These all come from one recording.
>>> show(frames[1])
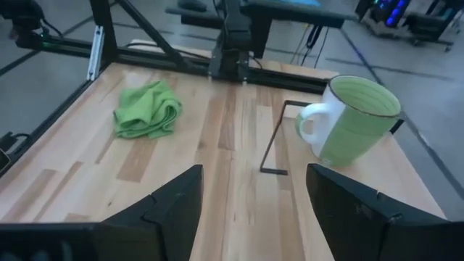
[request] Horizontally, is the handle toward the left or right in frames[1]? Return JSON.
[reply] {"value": "right"}
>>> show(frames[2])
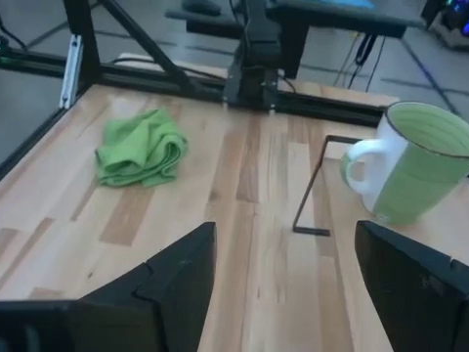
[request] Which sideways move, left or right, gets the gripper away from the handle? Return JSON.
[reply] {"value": "left"}
